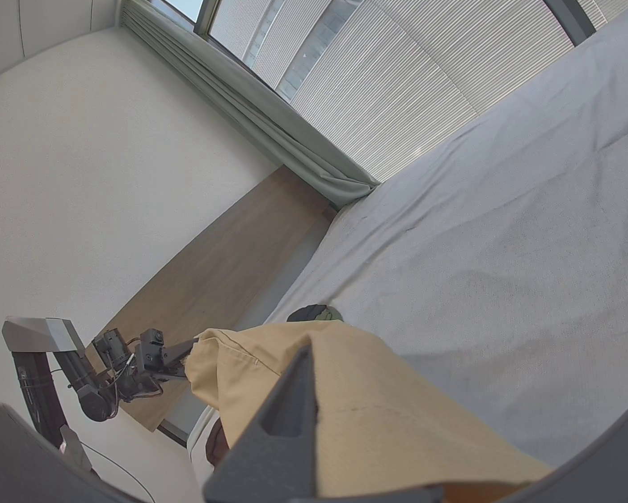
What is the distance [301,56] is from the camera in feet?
3.256

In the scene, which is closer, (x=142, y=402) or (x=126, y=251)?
(x=142, y=402)

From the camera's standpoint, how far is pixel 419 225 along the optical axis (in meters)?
0.582

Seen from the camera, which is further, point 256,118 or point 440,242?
point 256,118

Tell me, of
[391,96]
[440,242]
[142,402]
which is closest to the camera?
[440,242]

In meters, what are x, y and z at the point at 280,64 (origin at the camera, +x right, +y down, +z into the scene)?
(-0.199, -1.061, 1.067)

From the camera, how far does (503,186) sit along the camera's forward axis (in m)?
0.386

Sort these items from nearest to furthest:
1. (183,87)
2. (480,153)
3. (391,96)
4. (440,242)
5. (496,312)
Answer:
(496,312), (440,242), (480,153), (391,96), (183,87)

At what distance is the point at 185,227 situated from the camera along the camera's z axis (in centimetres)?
102.4

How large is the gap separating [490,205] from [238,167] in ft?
4.207

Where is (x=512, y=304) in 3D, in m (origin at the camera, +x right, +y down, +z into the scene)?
(0.254, 0.076, 0.239)

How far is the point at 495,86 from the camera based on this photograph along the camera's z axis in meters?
0.697

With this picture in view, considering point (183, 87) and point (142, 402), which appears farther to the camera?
point (183, 87)

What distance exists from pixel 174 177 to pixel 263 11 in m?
1.069

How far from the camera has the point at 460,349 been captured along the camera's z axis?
266 mm

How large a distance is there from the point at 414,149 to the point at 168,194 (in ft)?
4.236

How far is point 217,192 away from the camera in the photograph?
1172 mm

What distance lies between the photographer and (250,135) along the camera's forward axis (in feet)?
4.346

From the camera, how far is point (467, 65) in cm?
69.9

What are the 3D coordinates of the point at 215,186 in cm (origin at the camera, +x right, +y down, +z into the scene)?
(-54.2, -34.5, 117.4)

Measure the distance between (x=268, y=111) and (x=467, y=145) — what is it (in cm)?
103.4

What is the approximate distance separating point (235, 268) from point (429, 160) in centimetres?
97.9

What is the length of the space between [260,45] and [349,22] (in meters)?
0.563
